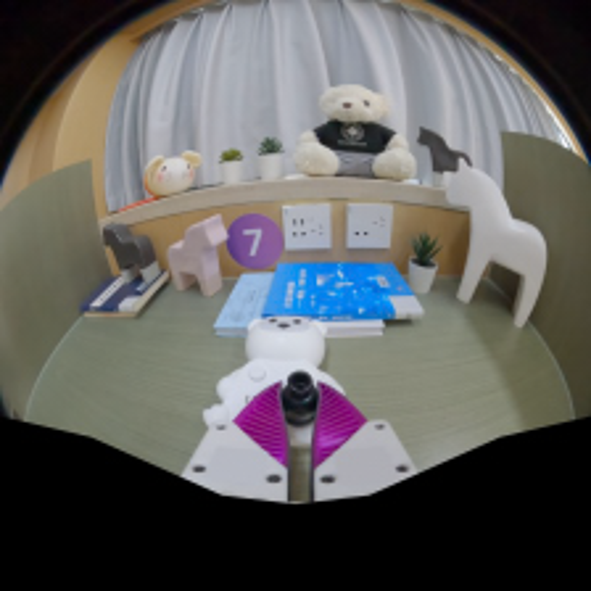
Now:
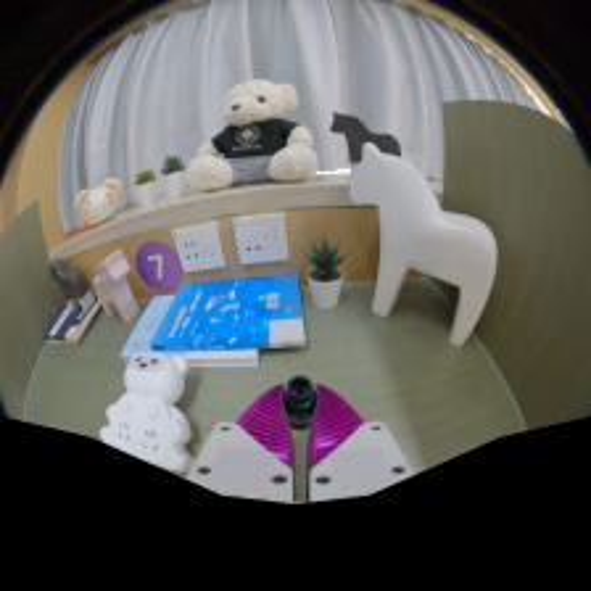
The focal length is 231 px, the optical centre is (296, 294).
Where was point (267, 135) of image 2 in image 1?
[370, 136]
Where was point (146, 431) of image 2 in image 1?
hidden
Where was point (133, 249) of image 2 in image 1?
[228, 219]
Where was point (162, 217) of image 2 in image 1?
[270, 191]
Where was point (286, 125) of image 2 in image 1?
[385, 130]
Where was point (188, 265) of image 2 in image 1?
[292, 242]
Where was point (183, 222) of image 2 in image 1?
[294, 199]
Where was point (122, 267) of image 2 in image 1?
[220, 233]
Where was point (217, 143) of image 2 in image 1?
[320, 134]
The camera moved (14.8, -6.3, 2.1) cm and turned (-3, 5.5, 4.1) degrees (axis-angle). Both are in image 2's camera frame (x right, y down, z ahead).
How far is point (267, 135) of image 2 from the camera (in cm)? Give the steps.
In image 1: (370, 136)
Lens distortion: too large to triangulate
Estimated depth ~ 35.1 cm
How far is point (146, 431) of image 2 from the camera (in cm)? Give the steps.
In image 1: hidden, so can't triangulate
Estimated depth ~ 17.5 cm
